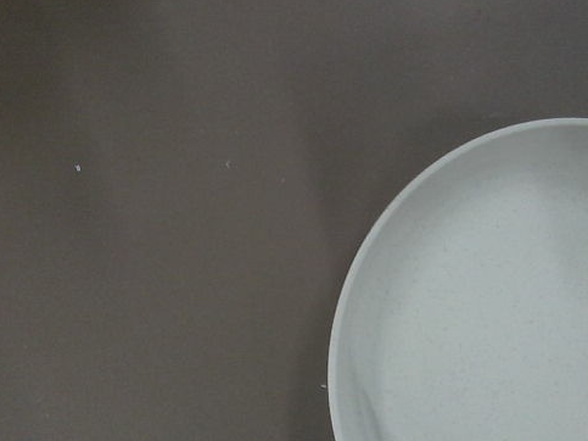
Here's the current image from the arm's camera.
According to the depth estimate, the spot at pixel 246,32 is 24.2 cm from the camera.
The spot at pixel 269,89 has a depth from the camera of 24.1 cm.
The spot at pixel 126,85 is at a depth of 23.9 cm.
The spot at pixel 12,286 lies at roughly 23.3 cm from the camera.
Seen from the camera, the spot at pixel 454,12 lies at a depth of 24.5 cm.
